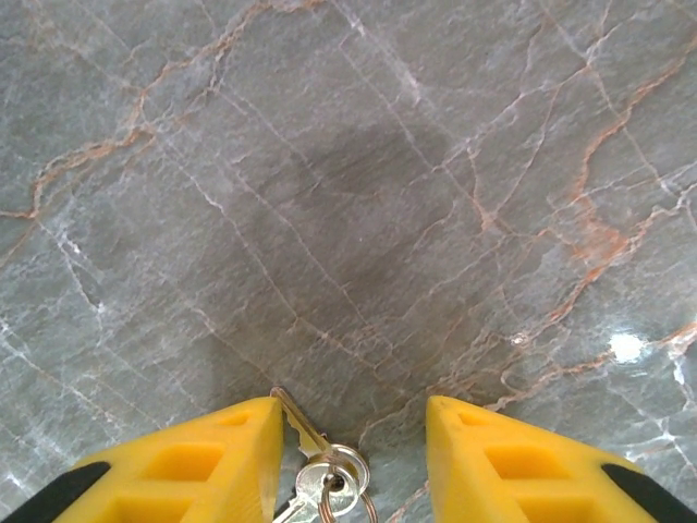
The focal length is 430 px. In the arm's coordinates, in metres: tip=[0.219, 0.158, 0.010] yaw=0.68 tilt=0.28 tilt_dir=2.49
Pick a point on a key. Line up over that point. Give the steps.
Key: pixel (302, 427)
Going straight down, the gripper lands at: (354, 418)
Gap right in the image: about -0.012 m
Gap up in the image: about -0.002 m
Image right, in the arm's axes = (cos(yaw), sin(yaw)) = (cos(0.68), sin(0.68)) = (0.778, 0.629)
Image up, in the arm's axes = (-sin(yaw), cos(yaw)) = (-0.629, 0.778)
Move = gap right * image right + gap up * image up = -0.012 * (0.778, 0.629) + (-0.002) * (-0.629, 0.778) = (-0.008, -0.009) m
Goal = tip + move = (0.219, 0.158) + (-0.008, -0.009) = (0.211, 0.149) m
Distance to move = sqrt((-0.008)^2 + (-0.009)^2) = 0.012 m
Lined up before moving (within 0.02 m)? 0.012 < 0.02, so yes
